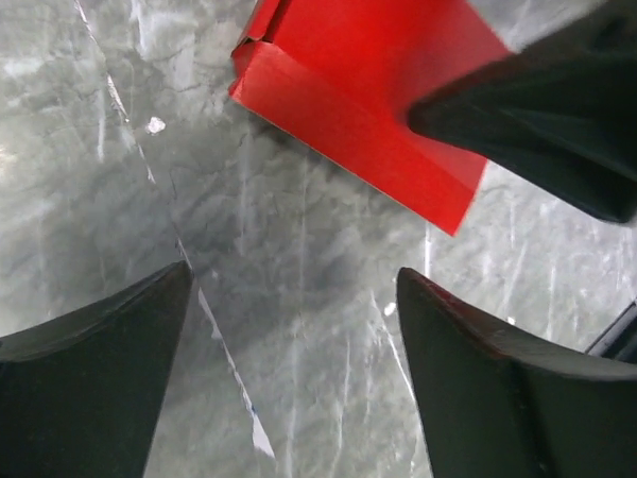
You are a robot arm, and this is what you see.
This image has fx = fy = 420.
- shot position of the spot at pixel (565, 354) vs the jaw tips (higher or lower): Lower.
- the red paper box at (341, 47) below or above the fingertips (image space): Above.
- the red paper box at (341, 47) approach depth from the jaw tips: 2.6 inches.
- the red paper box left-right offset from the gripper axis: 0.7 inches to the right.
